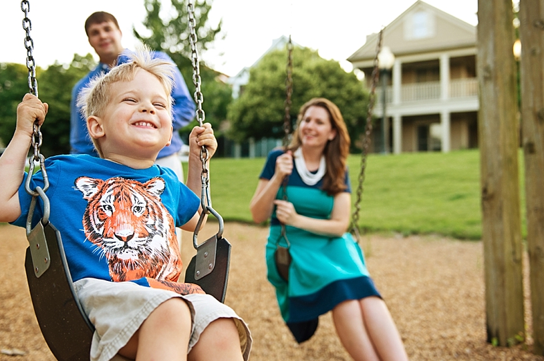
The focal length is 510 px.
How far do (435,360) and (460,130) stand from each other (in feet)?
67.8

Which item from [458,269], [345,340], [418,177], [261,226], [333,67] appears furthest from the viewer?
[333,67]

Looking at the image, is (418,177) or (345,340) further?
(418,177)

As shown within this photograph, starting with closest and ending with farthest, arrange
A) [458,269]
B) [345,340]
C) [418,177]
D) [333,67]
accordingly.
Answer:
[345,340] < [458,269] < [418,177] < [333,67]

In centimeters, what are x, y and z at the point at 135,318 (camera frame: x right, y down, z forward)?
(-35, 36, 132)

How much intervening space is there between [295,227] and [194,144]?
4.08 feet

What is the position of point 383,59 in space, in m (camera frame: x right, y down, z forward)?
(3.15, -3.43, 14.45)

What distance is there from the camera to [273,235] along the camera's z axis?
10.0ft

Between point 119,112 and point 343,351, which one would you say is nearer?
point 119,112

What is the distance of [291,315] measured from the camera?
284cm

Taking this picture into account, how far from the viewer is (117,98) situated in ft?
5.53

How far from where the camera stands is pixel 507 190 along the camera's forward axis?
3.04 m

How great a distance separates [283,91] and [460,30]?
798 cm

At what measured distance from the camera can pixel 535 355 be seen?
2959 millimetres

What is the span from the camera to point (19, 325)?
3.85 metres

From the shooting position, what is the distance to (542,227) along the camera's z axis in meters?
2.90

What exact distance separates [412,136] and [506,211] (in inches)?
815

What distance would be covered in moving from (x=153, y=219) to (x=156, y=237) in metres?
0.06

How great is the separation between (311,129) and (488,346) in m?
1.74

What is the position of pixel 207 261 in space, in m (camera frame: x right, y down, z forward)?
(-0.21, 0.27, 1.67)

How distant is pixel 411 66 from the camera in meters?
23.2

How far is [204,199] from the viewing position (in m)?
1.73

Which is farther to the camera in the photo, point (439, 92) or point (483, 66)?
point (439, 92)
